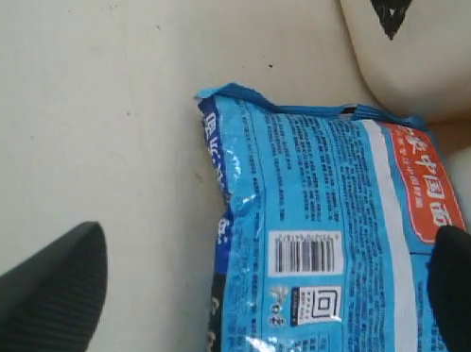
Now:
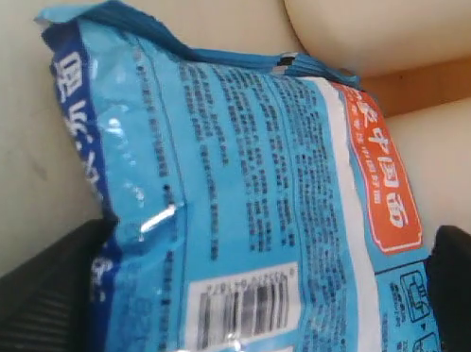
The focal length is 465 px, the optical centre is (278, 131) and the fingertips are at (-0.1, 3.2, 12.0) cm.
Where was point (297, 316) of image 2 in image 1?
[341, 266]
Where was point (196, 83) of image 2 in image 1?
[275, 125]
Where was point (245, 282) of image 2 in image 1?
[302, 236]
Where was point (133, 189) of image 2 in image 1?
[238, 180]
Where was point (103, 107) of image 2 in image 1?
[225, 139]
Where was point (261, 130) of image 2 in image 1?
[315, 151]
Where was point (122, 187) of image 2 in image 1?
[233, 179]
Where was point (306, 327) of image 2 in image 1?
[351, 276]
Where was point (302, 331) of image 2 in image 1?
[347, 278]
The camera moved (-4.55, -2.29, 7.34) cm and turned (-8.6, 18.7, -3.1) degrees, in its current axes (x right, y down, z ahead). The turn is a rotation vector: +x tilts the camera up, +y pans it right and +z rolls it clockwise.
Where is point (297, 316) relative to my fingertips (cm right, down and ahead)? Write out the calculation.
Same point in image 1: (341, 266)
Lens distortion: small
Corrected for the turn = (341, 266) rotated by (8.6, -18.7, 3.1) degrees = (183, 193)
Shift in y = 193 - 316 = -123 px
Pixels from centre = 193 - 131 = 62 px
Depth = (focal length · move down - pixels from centre · move ahead) / shift = (465 · (-2.29) - 62 · 7.34) / (-123) = (-1064.85 - 455.08) / (-123) = -1519.93 / (-123) = 12.4 cm
Right of the camera = (x - centre x) · depth / focal length = (297 - 278) · 12.4 / 465 = 0.5 cm
Down from the camera = (y - centre y) · depth / focal length = (316 - 131) · 12.4 / 465 = 4.9 cm
From the fingertips = (right, down, depth) - fingertips = (0.5, 4.9, 12.4) - (-0.1, 3.2, 12.0) = (0.6, 1.7, 0.4) cm
Between the fingers? maybe
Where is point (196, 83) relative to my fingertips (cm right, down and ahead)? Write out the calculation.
Same point in image 1: (275, 125)
Lens distortion: small
Corrected for the turn = (275, 125) rotated by (8.6, -18.7, 3.1) degrees = (118, 47)
Shift in x = 118 - 196 = -78 px
Pixels from centre = 118 - 278 = -160 px
Depth = (focal length · move right - pixels from centre · move ahead) / shift = (465 · (-4.55) - (-160) · 7.34) / (-78) = (-2115.75 - (-1174.4)) / (-78) = -941.35 / (-78) = 12.1 cm
Right of the camera = (x - centre x) · depth / focal length = (196 - 278) · 12.1 / 465 = -2.1 cm
Down from the camera = (y - centre y) · depth / focal length = (83 - 131) · 12.1 / 465 = -1.2 cm
From the fingertips = (right, down, depth) - fingertips = (-2.1, -1.2, 12.1) - (-0.1, 3.2, 12.0) = (-2.0, -4.4, 0.1) cm
Between the fingers? no
